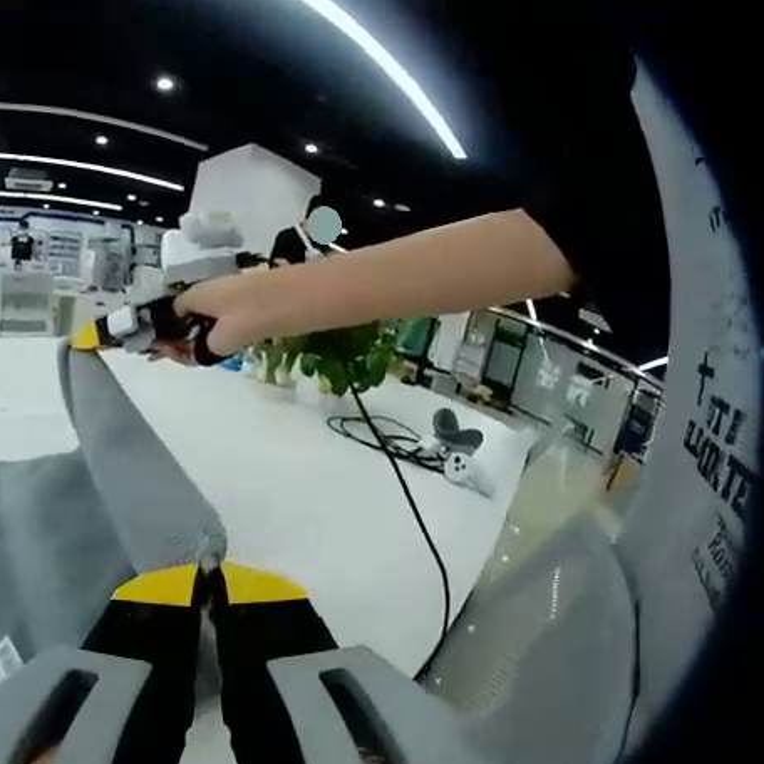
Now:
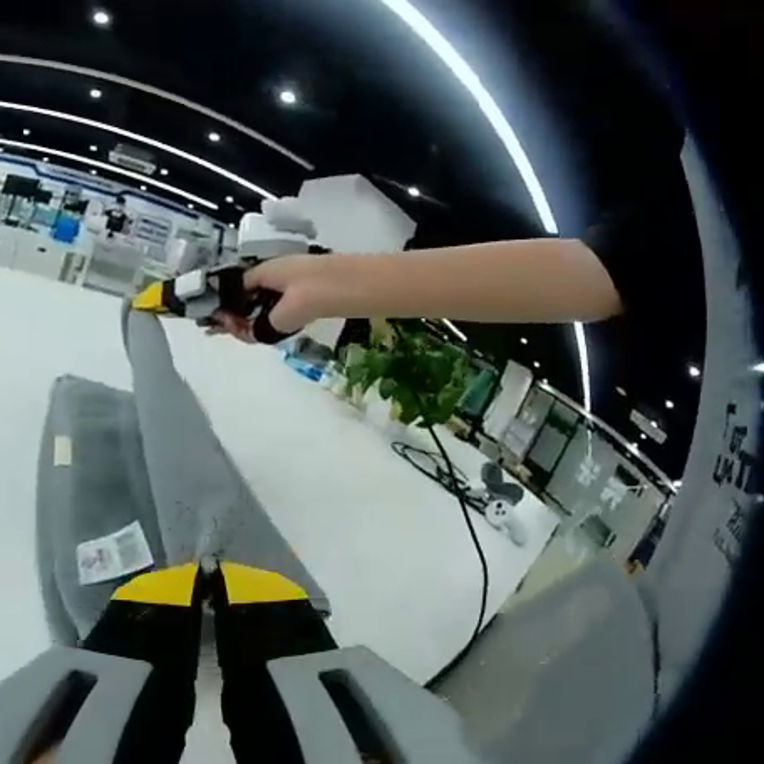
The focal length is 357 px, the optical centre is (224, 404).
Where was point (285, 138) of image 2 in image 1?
[174, 125]
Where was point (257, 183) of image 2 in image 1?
[156, 176]
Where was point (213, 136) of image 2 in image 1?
[102, 140]
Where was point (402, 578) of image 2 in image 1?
[341, 599]
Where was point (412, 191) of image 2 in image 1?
[310, 149]
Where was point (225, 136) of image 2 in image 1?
[114, 137]
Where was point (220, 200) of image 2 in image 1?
[123, 200]
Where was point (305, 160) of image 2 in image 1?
[198, 142]
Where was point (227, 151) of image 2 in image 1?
[120, 151]
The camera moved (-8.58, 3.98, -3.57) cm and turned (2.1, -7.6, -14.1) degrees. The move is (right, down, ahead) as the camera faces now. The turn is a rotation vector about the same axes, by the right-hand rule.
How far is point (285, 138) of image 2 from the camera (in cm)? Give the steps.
In image 1: (174, 125)
Lens distortion: too large to triangulate
Depth by eye ≈ 326.9 cm
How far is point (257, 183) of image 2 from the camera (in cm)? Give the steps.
In image 1: (156, 176)
Lens distortion: too large to triangulate
Depth by eye ≈ 479.9 cm
